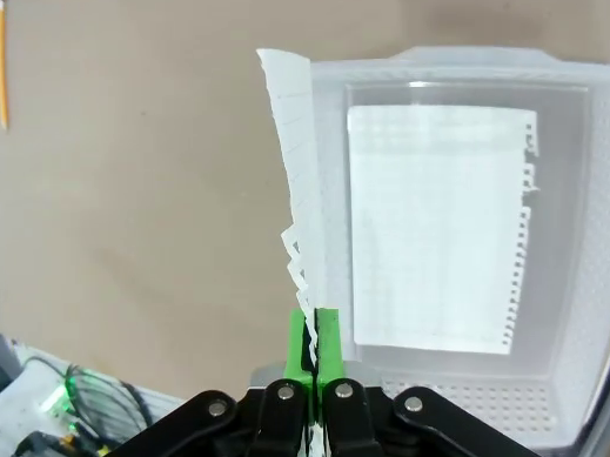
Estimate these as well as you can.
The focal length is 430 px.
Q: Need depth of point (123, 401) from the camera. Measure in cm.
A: Looks like 77.8 centimetres.
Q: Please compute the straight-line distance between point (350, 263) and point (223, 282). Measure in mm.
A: ~129 millimetres
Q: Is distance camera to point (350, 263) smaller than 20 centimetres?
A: no
